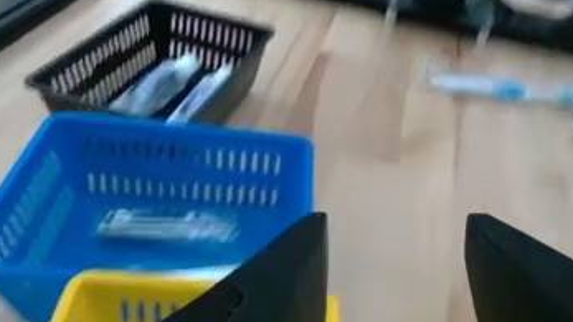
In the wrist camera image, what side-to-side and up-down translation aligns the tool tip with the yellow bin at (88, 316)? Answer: left by 122 millimeters, down by 89 millimeters
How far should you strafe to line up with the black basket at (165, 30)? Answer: left by 168 millimeters
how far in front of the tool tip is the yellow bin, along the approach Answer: 91 millimeters
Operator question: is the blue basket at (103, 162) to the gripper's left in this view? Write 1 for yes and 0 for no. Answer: 1
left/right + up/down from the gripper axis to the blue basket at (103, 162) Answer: left by 160 millimeters, down by 62 millimeters
